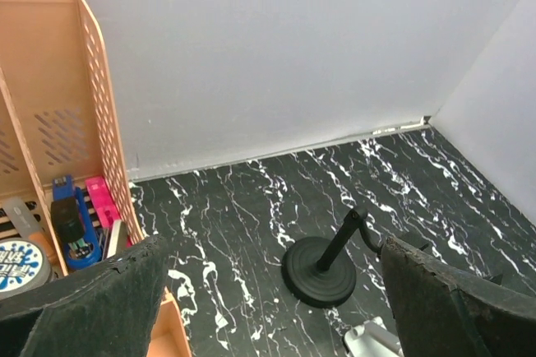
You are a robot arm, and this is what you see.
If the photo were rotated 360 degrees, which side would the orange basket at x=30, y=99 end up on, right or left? Left.
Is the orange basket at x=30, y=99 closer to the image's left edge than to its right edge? Yes.
